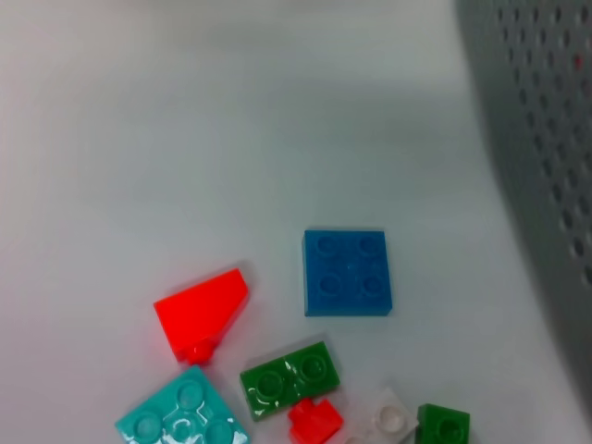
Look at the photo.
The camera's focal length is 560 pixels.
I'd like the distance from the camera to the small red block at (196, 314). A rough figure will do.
19 centimetres
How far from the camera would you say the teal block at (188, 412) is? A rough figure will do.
18 centimetres
